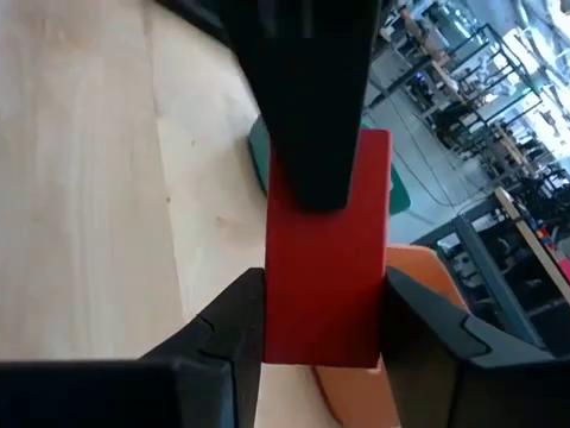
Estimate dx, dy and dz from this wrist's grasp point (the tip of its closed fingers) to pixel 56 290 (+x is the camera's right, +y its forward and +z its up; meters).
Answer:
(-0.133, 0.096, -0.022)

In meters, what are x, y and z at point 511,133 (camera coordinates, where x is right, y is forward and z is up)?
(2.517, 4.314, 0.893)

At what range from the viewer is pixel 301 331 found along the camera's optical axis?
0.09 meters

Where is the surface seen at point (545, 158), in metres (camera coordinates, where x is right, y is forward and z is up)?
(2.777, 4.127, 0.589)

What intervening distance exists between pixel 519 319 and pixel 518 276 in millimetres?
378

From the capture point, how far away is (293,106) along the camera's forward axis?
84 millimetres

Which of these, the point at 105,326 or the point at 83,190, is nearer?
the point at 105,326

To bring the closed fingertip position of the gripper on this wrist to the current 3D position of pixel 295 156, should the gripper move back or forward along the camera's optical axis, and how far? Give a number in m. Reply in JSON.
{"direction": "back", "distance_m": 0.021}

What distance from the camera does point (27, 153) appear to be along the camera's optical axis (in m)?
0.24

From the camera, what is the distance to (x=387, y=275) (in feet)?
0.32

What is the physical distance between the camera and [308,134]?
8.6 cm

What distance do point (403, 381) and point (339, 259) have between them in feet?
0.10

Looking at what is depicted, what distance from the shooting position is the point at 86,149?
0.27 metres

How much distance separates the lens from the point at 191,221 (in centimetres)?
30.8

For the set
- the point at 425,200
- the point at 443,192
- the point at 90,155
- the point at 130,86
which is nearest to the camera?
the point at 90,155

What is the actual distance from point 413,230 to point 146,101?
10.932 feet

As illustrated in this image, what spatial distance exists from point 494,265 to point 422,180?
6.057 ft

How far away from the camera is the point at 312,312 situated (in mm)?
94

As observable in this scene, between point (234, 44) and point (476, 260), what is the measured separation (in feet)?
8.74

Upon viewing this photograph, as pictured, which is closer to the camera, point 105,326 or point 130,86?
point 105,326

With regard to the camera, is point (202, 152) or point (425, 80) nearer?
point (202, 152)

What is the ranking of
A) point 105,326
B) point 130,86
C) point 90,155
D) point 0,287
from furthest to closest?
point 130,86
point 90,155
point 105,326
point 0,287

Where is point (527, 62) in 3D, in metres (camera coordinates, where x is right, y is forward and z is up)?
(2.624, 4.188, 1.638)

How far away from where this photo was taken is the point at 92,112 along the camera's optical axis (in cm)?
29.2

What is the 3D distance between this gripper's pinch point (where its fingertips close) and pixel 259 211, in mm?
278

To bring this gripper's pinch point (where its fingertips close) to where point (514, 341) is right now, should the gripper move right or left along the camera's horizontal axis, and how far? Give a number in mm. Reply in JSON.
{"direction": "right", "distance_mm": 30}

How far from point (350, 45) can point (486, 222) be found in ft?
9.32
